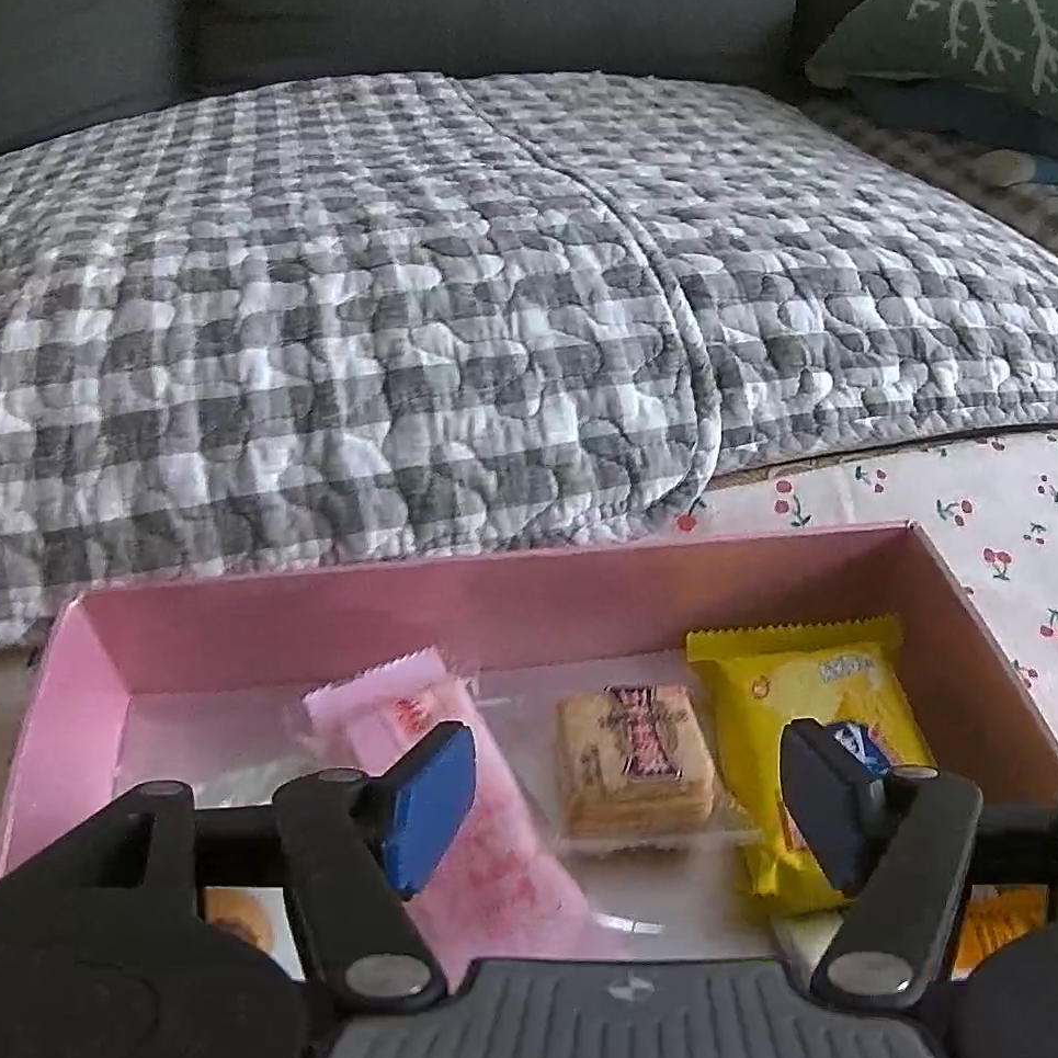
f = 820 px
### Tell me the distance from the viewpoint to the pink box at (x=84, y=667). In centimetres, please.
18

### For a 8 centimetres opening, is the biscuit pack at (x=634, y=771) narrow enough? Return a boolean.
True

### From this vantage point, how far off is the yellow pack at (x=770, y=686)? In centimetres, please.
21

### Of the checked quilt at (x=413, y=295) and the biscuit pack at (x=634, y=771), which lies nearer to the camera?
biscuit pack

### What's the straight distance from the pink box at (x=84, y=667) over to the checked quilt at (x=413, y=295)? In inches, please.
6

